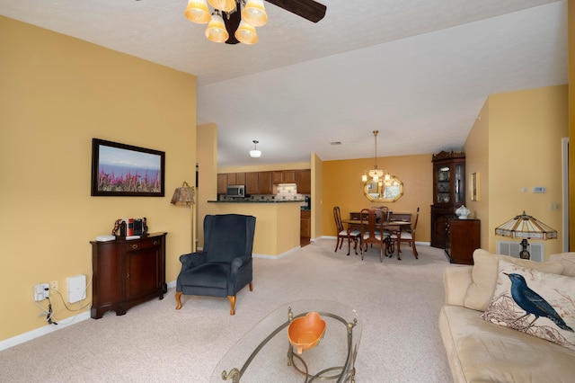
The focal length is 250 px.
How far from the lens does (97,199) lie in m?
2.59

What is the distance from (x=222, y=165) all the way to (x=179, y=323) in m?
6.57

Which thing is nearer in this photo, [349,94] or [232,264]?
[232,264]

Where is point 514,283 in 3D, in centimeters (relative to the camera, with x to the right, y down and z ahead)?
(136, 55, 151)

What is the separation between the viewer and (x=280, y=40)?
104 inches

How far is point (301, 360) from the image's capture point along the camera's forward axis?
1487mm

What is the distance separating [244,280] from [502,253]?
143 inches

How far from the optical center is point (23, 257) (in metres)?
2.12

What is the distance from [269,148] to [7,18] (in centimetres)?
504

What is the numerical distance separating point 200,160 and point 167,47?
279cm

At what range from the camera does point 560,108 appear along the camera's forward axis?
11.0 feet

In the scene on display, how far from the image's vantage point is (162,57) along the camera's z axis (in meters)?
2.96

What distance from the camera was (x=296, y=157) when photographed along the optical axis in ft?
24.1

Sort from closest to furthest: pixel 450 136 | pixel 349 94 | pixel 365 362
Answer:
pixel 365 362 → pixel 349 94 → pixel 450 136

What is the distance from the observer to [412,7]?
216 cm

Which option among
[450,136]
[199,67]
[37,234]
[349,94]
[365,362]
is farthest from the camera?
[450,136]

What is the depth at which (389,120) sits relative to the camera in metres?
4.85

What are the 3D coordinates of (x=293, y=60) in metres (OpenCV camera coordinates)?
(0.07, -1.59, 3.06)

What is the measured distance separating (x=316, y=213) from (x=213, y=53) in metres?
5.09

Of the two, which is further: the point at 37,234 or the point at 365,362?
the point at 37,234

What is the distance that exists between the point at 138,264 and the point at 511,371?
2.99m

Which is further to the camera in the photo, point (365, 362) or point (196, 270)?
point (196, 270)

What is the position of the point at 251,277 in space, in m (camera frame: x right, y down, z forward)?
(-0.45, 1.07, 3.14)
